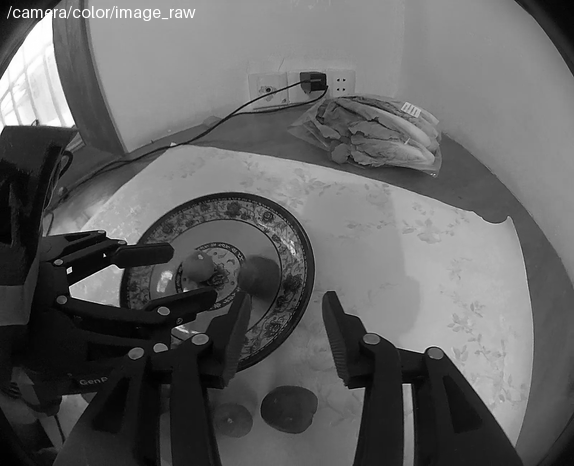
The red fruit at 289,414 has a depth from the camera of 9 cm.
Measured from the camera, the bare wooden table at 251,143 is 34 cm away.
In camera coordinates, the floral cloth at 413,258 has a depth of 18 cm.
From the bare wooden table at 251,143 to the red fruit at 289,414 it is 36 cm.
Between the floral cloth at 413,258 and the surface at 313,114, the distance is 25 cm.
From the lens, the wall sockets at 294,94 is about 44 cm away.
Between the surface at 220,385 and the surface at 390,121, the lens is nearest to the surface at 220,385.
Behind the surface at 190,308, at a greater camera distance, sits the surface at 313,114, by 17 cm.
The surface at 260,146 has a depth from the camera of 33 cm.
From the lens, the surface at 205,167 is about 30 cm away.
